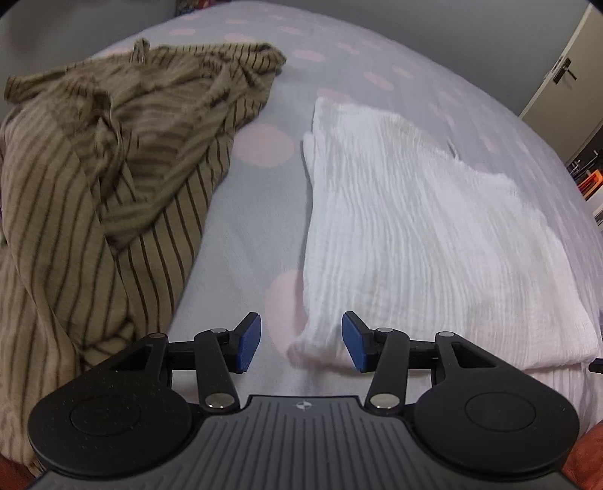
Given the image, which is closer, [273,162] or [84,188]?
[84,188]

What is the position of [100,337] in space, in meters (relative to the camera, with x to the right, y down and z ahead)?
(-0.107, 0.045, 0.120)

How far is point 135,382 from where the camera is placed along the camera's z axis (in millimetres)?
60

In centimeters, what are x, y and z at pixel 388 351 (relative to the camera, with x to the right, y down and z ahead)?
(2.9, 3.2, 8.5)

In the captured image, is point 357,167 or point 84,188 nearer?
point 84,188

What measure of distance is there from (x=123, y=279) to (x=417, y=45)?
1964 millimetres

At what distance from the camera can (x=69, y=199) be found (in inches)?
4.68

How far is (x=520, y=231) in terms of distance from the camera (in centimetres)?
33.2

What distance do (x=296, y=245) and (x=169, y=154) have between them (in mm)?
123

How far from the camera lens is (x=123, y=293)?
13.2cm

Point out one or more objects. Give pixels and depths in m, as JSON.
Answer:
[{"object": "bed", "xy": [264, 211], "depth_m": 0.228}]

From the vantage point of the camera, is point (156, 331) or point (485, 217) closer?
point (156, 331)

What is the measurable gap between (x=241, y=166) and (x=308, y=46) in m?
0.441

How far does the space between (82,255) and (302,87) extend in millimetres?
363

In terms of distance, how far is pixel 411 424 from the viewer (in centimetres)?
5.1

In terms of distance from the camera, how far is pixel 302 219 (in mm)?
234

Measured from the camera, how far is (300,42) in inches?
19.32

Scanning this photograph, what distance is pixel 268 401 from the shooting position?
6.1cm
